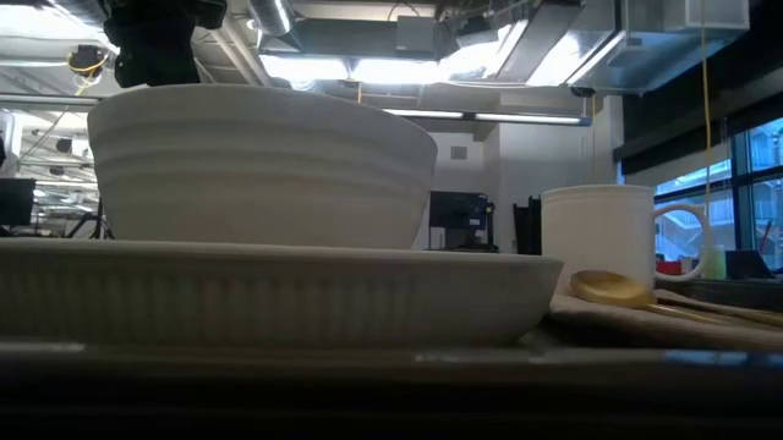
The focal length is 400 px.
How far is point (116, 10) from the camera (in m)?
0.340
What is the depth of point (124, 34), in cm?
37.7
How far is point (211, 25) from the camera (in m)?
0.427
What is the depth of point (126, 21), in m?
0.367
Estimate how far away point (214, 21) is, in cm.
42.4
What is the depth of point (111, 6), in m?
0.336
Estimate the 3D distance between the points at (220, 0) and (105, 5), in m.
0.097
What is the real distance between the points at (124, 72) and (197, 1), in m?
0.105
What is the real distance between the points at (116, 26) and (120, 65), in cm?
5.2
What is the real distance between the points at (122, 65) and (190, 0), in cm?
9.7
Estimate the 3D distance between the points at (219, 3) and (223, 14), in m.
0.016
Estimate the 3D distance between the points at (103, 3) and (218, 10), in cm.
9.9
